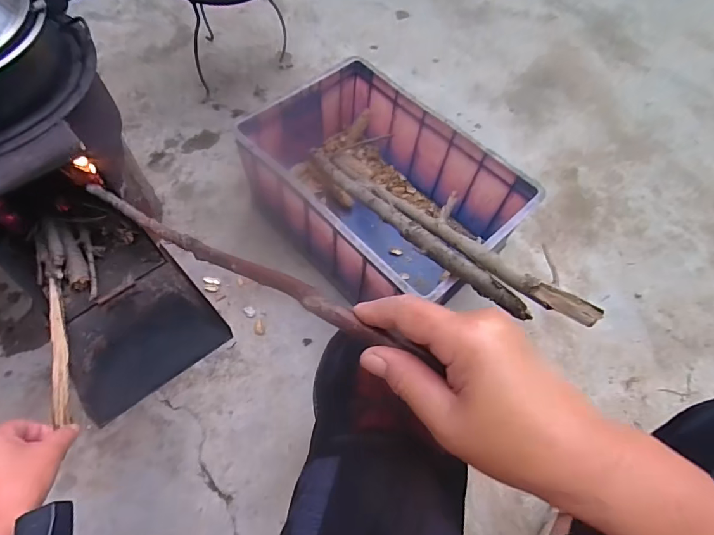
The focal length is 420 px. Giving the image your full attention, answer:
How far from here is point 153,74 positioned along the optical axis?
46.59 inches

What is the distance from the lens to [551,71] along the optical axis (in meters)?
1.312

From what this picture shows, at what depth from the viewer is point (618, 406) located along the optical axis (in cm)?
80.5

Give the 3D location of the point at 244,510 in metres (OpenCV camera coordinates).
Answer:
(-0.180, 0.391, 0.675)

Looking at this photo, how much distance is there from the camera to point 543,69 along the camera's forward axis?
52.00 inches

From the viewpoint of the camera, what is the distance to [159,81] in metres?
1.173

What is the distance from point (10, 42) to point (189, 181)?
43.8 cm

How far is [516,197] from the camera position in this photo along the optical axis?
0.825 meters

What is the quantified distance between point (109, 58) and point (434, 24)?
1.004 meters

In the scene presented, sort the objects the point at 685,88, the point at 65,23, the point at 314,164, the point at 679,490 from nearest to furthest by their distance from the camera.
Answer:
1. the point at 679,490
2. the point at 65,23
3. the point at 314,164
4. the point at 685,88

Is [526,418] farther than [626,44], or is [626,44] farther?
[626,44]

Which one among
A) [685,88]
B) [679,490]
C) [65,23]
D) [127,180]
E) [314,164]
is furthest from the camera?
[685,88]

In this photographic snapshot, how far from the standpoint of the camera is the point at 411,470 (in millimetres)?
291

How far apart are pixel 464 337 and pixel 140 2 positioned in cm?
158.3

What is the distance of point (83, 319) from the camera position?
0.583 meters

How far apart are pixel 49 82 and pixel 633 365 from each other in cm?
114.9

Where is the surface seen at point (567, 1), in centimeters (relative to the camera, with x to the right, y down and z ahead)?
(73.3, -92.7, 146.3)

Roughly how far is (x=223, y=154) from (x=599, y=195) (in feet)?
3.099

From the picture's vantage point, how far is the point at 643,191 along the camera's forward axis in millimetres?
1067

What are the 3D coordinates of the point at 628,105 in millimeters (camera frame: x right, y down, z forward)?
(780, -466, 1208)

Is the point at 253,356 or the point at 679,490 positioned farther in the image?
the point at 253,356

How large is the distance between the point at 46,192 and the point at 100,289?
24.4 cm

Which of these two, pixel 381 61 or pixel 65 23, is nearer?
pixel 65 23
